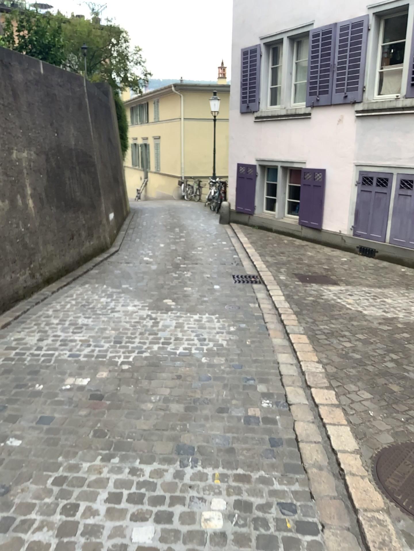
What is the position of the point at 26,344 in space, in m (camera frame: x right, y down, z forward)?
(-1.48, 0.62, 3.81)

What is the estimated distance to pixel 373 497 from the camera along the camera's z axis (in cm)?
214

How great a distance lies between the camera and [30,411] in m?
2.80

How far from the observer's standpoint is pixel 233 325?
4.47 meters

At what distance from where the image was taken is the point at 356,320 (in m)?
4.64

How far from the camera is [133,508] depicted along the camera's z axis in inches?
80.9

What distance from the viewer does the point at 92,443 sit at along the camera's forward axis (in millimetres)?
2508

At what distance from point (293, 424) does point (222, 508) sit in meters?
0.86

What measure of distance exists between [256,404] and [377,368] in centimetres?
114

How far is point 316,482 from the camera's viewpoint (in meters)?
2.28

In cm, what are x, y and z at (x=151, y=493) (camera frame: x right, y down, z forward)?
(-26, 104, 215)

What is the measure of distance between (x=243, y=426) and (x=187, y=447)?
401mm

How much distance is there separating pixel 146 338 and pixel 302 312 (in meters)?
1.70

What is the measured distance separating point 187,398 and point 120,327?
1.46 m

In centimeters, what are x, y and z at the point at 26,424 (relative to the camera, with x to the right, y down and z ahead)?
(-104, 89, 266)

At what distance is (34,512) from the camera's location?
6.59ft

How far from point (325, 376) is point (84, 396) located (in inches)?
66.6

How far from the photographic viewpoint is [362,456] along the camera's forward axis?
2.44m
